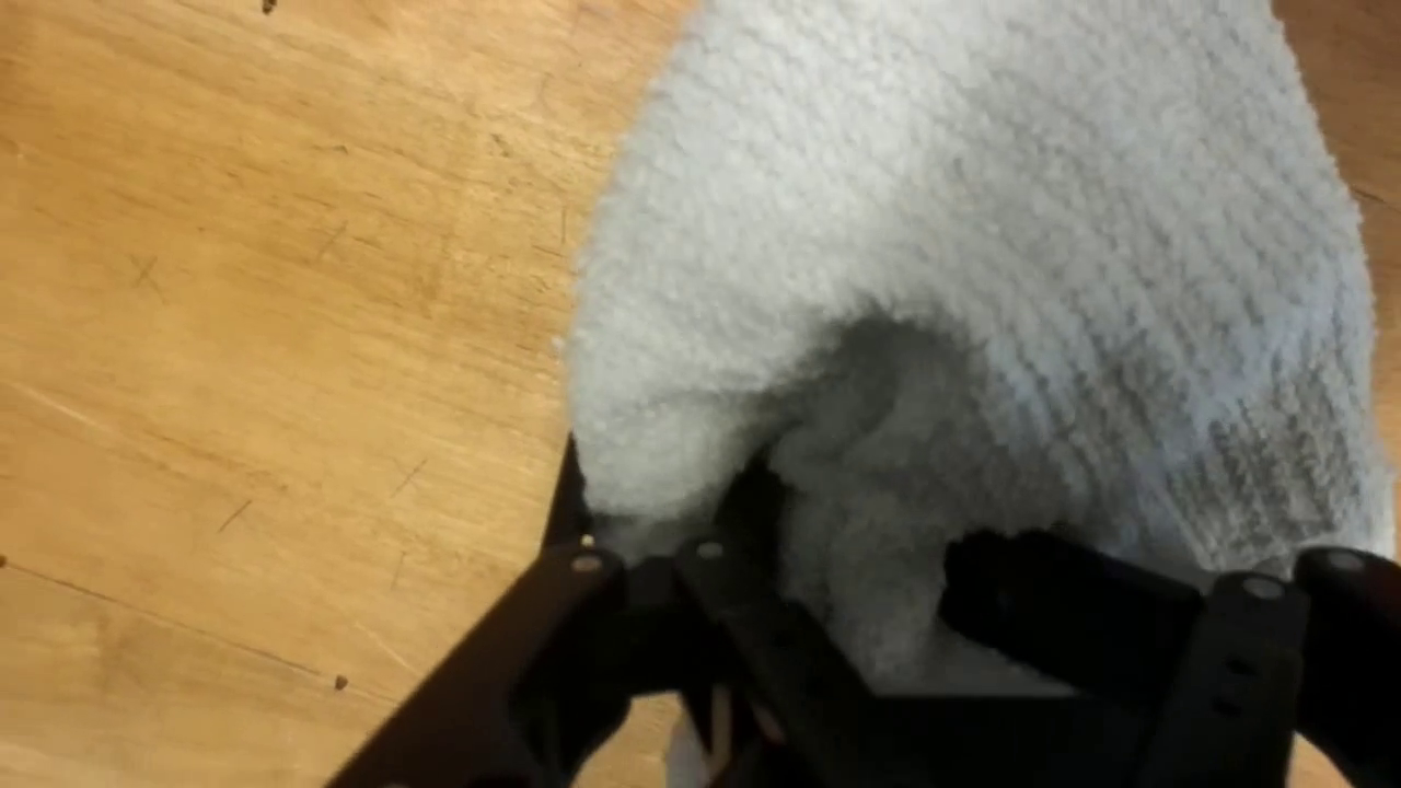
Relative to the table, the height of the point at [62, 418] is 0 inches.
